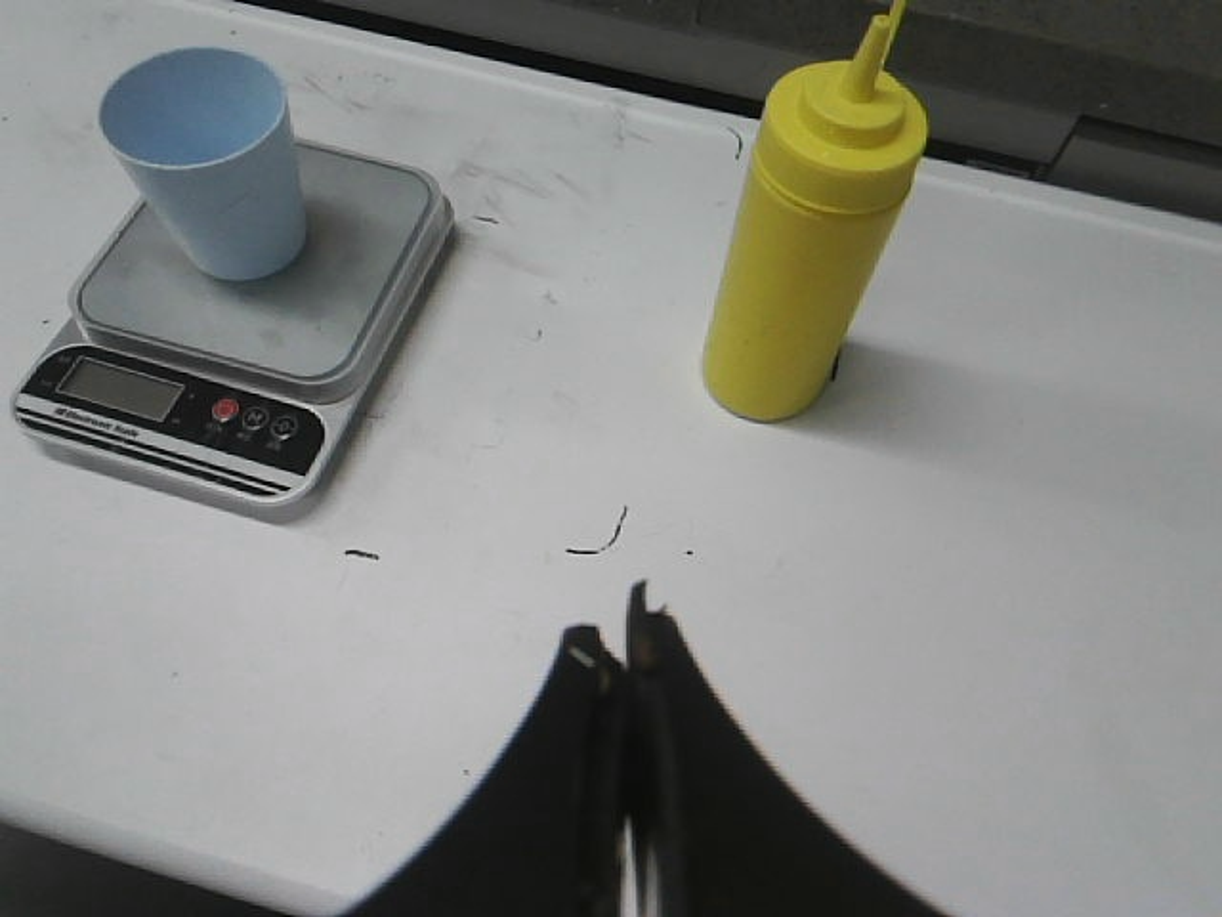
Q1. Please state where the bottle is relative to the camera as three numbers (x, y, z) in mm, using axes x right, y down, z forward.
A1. (81, -100, 332)

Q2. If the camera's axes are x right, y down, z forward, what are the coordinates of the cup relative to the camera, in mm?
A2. (-184, -141, 423)

